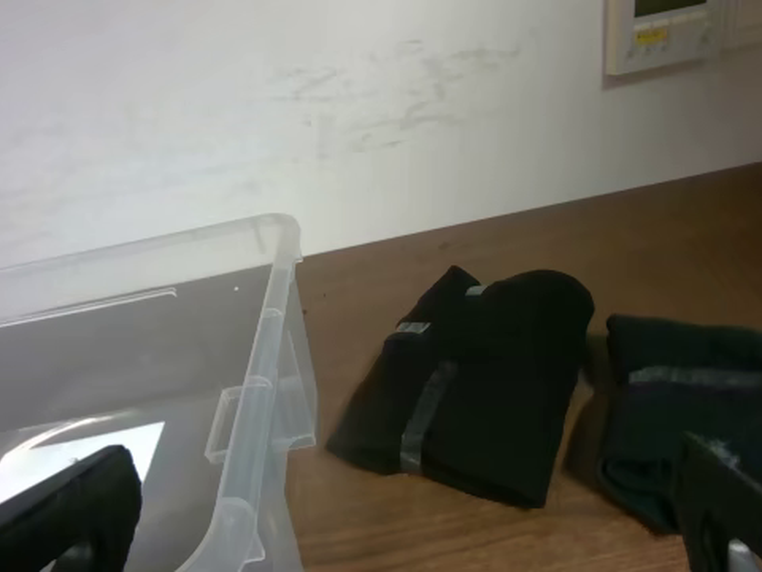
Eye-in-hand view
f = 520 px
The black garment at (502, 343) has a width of 12.5 centimeters.
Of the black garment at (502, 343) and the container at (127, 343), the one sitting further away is the container.
